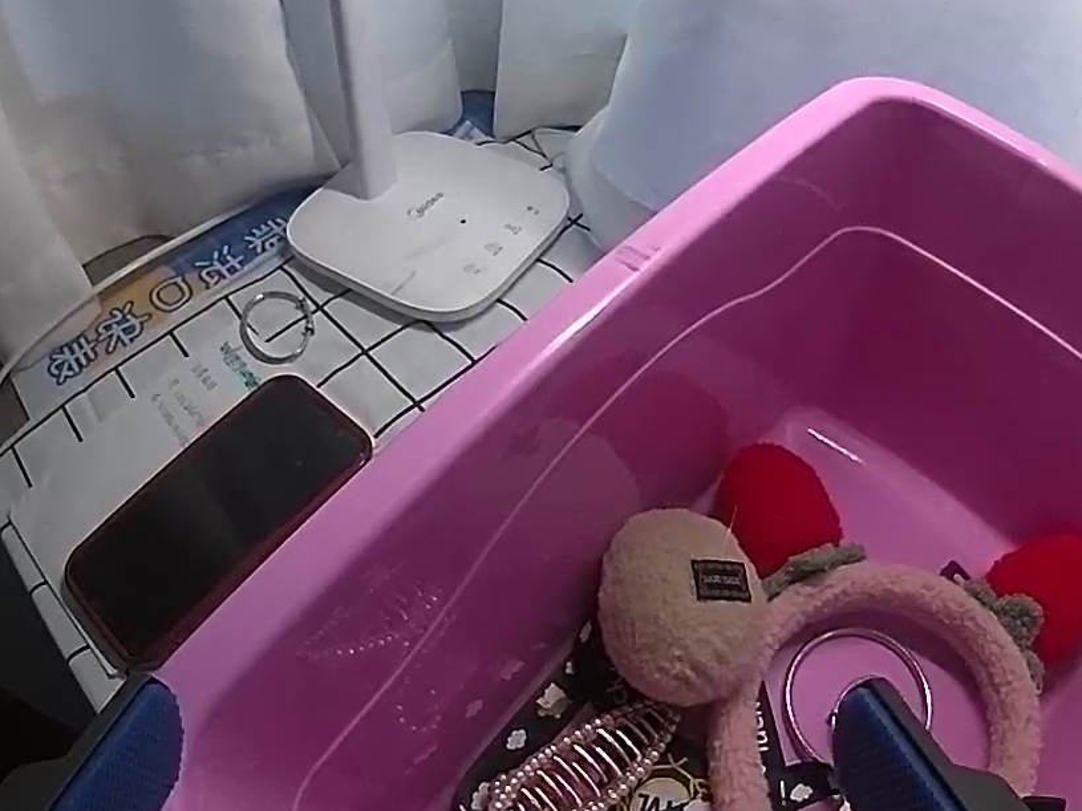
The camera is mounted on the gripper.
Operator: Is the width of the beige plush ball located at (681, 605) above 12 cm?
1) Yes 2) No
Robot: 2
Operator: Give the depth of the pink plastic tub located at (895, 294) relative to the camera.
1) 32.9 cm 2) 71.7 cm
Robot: 1
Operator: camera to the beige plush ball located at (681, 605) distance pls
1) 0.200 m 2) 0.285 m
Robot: 2
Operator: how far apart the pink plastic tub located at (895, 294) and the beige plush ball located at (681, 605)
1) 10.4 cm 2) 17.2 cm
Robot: 2
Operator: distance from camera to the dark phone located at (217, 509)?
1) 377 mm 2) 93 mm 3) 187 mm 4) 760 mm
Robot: 1
